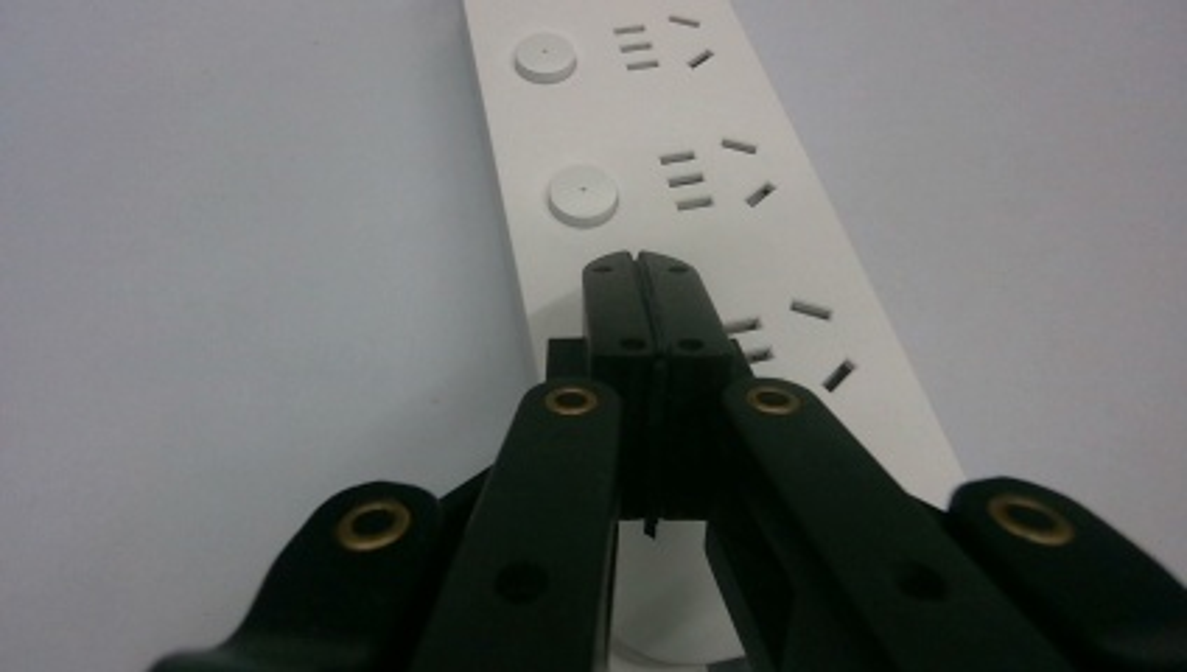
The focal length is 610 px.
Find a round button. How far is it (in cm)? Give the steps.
Pixel: (583, 194)
Edge pixels: (547, 197), (617, 197)
Apparent size = 617 - 547 = 70 px
Real size: about 1.5 cm
Distance = focal length * real size / apparent size = 610 * 1.5 / 70 = 13.1 cm
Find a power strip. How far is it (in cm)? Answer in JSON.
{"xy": [701, 197], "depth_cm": 13.0}
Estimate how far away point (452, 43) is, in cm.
19.2
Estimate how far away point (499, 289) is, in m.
0.151
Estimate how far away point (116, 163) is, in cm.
16.8
